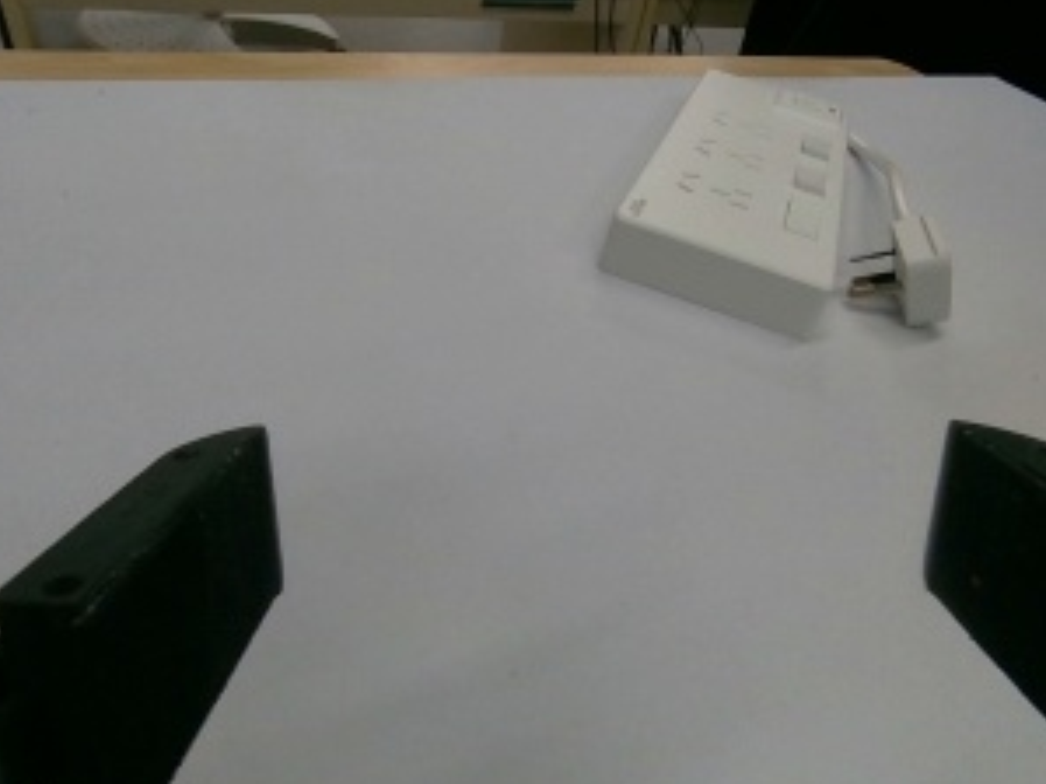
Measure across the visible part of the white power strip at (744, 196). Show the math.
Real size ~ 8.2 cm
Opposite edges: (650, 165), (839, 228)
Size in pixels = sqrt((839 - 650)**2 + (228 - 165)**2) = 199 px
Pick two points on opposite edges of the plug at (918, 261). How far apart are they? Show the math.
Real size ~ 3.1 cm
Opposite edges: (900, 300), (934, 227)
Size in pixels = sqrt((934 - 900)**2 + (300 - 227)**2) = 81 px
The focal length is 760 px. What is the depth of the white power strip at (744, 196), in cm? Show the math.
Distance = focal length * real size / size in pixels = 760 * 8.2 / 199 = 31.3 cm
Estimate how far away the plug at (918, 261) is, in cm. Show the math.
Distance = focal length * real size / size in pixels = 760 * 3.1 / 81 = 29.1 cm
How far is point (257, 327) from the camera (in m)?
0.24
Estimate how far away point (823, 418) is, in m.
0.26
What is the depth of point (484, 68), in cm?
50.4
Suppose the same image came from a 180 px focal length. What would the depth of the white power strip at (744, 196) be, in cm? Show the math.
Distance = focal length * real size / size in pixels = 180 * 8.2 / 199 = 7.4 cm
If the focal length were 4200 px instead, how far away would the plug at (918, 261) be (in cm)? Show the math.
Distance = focal length * real size / size in pixels = 4200 * 3.1 / 81 = 160.7 cm
